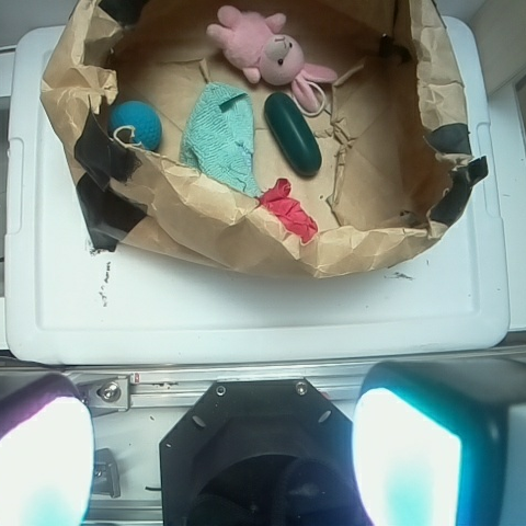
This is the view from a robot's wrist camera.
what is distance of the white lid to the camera It's 11.4 inches away.
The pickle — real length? My estimate is 2.9 inches.
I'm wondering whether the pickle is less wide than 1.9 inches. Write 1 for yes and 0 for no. 1
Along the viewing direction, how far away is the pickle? 11.1 inches from the camera.
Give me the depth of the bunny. Maybe 10.8 inches.
